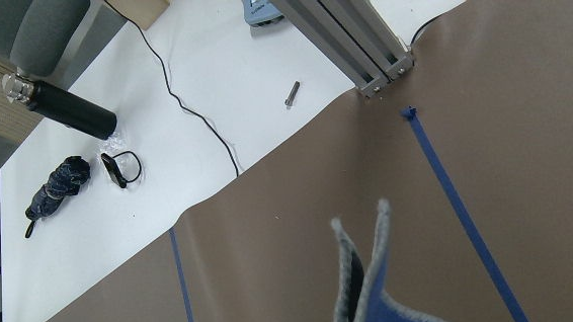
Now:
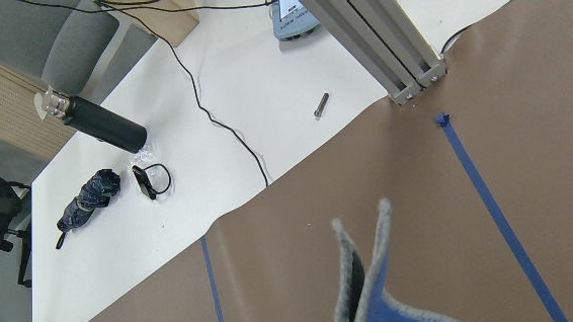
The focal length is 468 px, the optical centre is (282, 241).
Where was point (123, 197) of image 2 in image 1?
[92, 186]
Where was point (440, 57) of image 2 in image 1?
[408, 49]
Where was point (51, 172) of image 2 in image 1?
[19, 158]
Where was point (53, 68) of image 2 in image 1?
[21, 48]
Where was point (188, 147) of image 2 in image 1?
[159, 134]
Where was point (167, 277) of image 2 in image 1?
[136, 270]
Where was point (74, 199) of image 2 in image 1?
[42, 187]
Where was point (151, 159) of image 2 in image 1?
[121, 146]
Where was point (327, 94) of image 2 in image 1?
[298, 83]
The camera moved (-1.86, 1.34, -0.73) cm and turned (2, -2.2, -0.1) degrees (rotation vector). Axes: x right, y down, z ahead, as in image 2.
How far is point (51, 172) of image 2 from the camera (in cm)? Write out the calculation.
Same point in image 1: (19, 158)
Lens distortion: small
Corrected for the turn = (19, 158) rotated by (-2, 2.2, 0.1) degrees = (44, 176)
Shift in x = 44 - 51 = -7 px, too small to triangulate
Depth by eye ≈ 144.3 cm
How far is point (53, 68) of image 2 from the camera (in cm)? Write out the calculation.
Same point in image 1: (21, 48)
Lens distortion: small
Corrected for the turn = (21, 48) rotated by (-2, 2.2, 0.1) degrees = (48, 70)
Shift in x = 48 - 53 = -5 px, too small to triangulate
Depth by eye ≈ 199.6 cm
